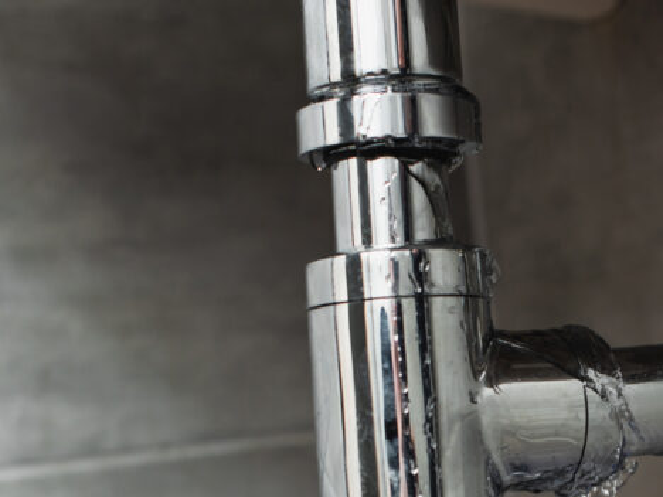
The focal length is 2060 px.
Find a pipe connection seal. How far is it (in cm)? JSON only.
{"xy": [401, 275], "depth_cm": 59.9}
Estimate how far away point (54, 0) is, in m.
0.946
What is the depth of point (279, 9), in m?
1.014
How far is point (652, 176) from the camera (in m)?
0.933
